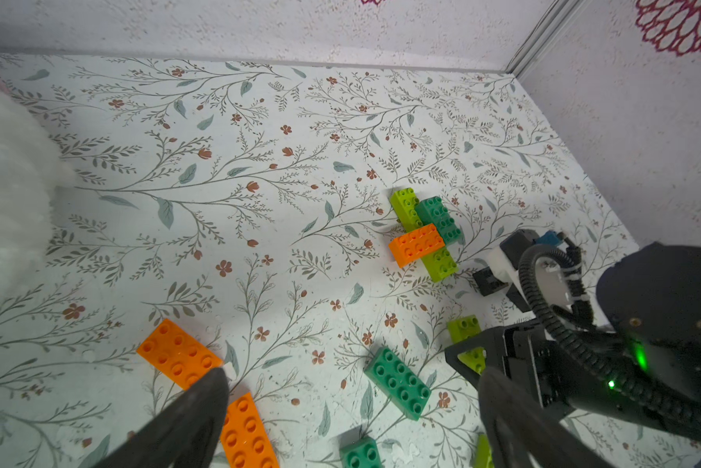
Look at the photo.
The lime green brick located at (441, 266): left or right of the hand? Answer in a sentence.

Measured against the claw, the lime green brick located at (441, 266) lies right.

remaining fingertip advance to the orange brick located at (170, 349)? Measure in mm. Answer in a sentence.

The approach-axis offset between the TCP and the orange brick located at (170, 349) is 100 millimetres.

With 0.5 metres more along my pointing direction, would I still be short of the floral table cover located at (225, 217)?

No

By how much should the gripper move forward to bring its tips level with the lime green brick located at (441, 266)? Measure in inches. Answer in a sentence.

The approach depth from the fingertips to the lime green brick located at (441, 266) is about 8.8 inches.

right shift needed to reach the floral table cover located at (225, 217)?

No

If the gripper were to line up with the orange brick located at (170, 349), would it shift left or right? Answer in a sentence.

The side of the gripper that the orange brick located at (170, 349) is on is the left.

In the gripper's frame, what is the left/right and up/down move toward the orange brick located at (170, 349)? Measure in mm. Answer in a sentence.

Aligning the claw with the orange brick located at (170, 349) in the gripper's own frame takes 163 millimetres left and 102 millimetres down.

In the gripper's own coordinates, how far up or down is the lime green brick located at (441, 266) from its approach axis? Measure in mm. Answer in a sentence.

The gripper's vertical error to the lime green brick located at (441, 266), expressed in its own frame, is 103 millimetres down.

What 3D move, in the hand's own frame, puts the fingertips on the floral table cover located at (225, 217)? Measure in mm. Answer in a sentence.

In the end effector's own frame, reaching the floral table cover located at (225, 217) takes a move of 157 millimetres left, 39 millimetres down and 225 millimetres forward.

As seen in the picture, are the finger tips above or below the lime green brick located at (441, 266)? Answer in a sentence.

In the picture, the finger tips are below the lime green brick located at (441, 266).

